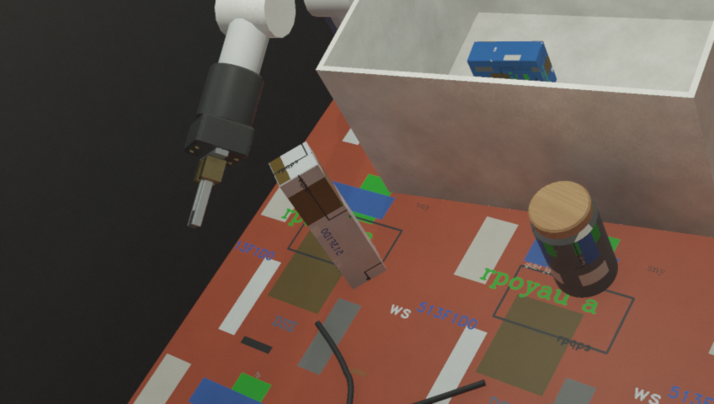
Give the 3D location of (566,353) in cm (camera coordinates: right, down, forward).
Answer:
(21.0, 15.2, 111.0)

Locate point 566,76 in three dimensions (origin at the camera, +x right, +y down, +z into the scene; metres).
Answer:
(0.251, -0.151, 1.328)

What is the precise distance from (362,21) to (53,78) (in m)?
0.458

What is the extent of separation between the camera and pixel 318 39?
1845 mm

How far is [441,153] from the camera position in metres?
1.206

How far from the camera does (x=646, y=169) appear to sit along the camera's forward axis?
107.4 cm

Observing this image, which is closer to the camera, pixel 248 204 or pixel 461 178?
pixel 461 178

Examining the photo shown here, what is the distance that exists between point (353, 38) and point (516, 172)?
0.231 meters

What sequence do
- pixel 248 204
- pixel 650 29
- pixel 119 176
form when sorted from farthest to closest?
1. pixel 248 204
2. pixel 119 176
3. pixel 650 29

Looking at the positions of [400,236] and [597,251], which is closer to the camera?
[597,251]

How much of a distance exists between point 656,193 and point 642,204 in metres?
0.030

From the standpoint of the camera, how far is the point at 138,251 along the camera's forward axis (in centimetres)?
162.8

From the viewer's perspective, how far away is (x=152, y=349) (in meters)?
1.698

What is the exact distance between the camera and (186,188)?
1677 millimetres

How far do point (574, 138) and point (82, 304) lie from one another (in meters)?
0.799

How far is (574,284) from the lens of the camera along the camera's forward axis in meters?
1.115

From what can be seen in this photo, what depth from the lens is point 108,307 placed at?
1605mm
